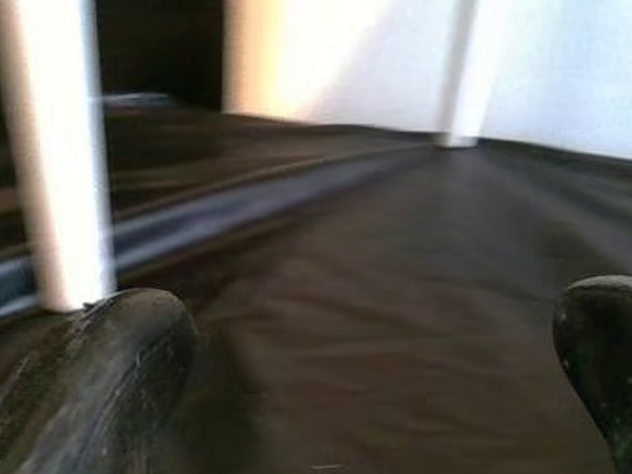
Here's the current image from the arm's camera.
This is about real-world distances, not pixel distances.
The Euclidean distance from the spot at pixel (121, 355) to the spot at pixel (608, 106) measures 760 millimeters.
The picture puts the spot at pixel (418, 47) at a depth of 749 millimeters.
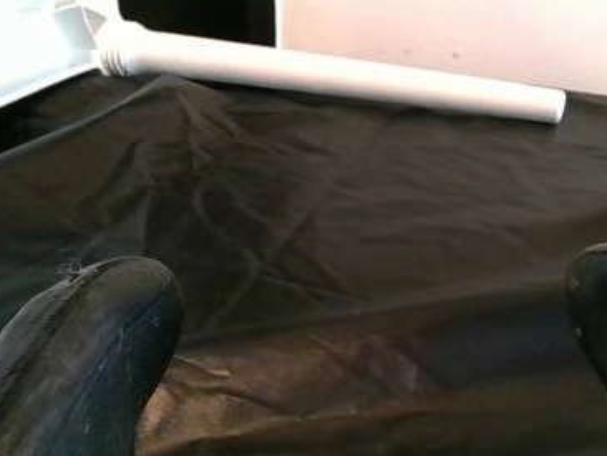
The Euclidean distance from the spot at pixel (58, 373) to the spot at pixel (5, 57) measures 476 millimeters.
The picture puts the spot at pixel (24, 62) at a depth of 500 millimeters.
